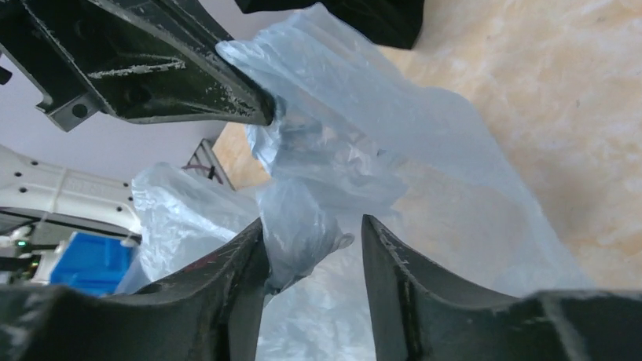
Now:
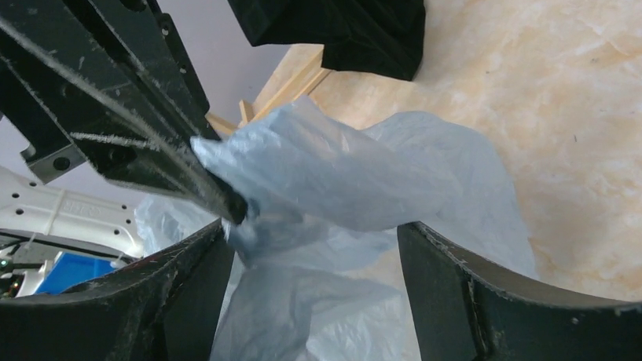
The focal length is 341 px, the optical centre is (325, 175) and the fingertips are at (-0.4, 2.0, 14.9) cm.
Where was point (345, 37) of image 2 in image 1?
[339, 0]
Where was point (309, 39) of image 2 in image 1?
[303, 4]
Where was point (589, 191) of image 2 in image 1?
[590, 156]
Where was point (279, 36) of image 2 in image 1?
[271, 2]
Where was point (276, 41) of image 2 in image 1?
[269, 7]
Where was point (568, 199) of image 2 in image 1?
[568, 166]
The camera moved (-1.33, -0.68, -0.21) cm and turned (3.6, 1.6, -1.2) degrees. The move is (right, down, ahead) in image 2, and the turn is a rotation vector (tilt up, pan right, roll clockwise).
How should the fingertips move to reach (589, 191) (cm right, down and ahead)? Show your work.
Match in image 1: (590, 156)
Lens distortion: small
Corrected for the turn = (590, 156) rotated by (-3.6, -1.6, 1.2) degrees = (575, 183)
Shift in x = 575 - 589 = -14 px
Pixels from centre = 575 - 325 = 250 px
Depth = (focal length × move right - pixels from centre × move ahead) / shift = (341 × (-1.33) - 250 × (-0.21)) / (-14) = (-453.53 - (-52.5)) / (-14) = -401.03 / (-14) = 28.6 cm
Right of the camera ≈ 22.5 cm
Down from the camera ≈ 1.3 cm
From the fingertips = (right, down, depth) - fingertips = (22.5, 1.3, 28.6) - (-0.4, 2.0, 14.9) = (22.9, -0.7, 13.7) cm
Between the fingers? no
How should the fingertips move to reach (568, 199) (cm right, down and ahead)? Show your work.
Match in image 1: (568, 166)
Lens distortion: small
Corrected for the turn = (568, 166) rotated by (-3.6, -1.6, 1.2) degrees = (554, 192)
Shift in x = 554 - 568 = -14 px
Pixels from centre = 554 - 325 = 229 px
Depth = (focal length × move right - pixels from centre × move ahead) / shift = (341 × (-1.33) - 229 × (-0.21)) / (-14) = (-453.53 - (-48.09)) / (-14) = -405.44 / (-14) = 29.0 cm
Right of the camera ≈ 21.0 cm
Down from the camera ≈ 2.1 cm
From the fingertips = (right, down, depth) - fingertips = (21.0, 2.1, 29.0) - (-0.4, 2.0, 14.9) = (21.4, 0.1, 14.1) cm
Between the fingers? no
